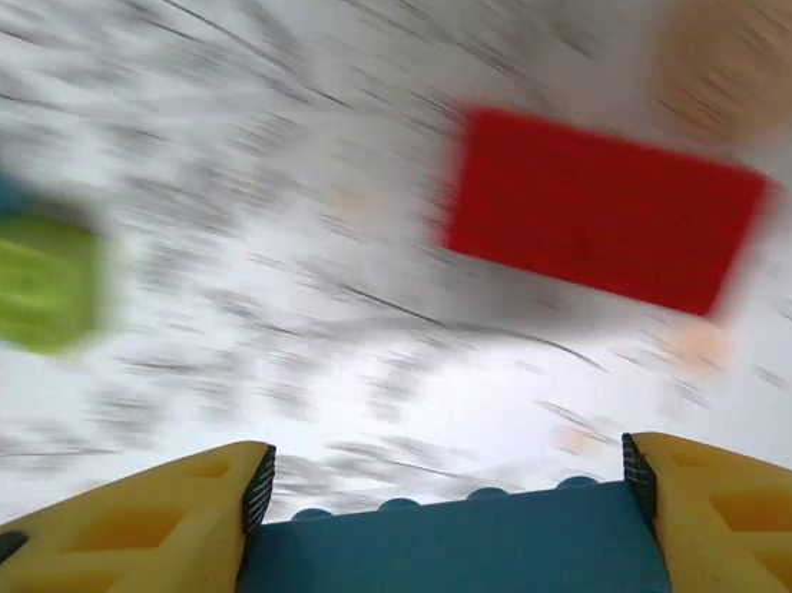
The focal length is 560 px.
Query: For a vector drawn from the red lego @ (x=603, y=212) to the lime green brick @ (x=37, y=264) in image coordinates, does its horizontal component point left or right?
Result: left
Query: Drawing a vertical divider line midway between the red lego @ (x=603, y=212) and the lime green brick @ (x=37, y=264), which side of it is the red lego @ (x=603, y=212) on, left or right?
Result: right
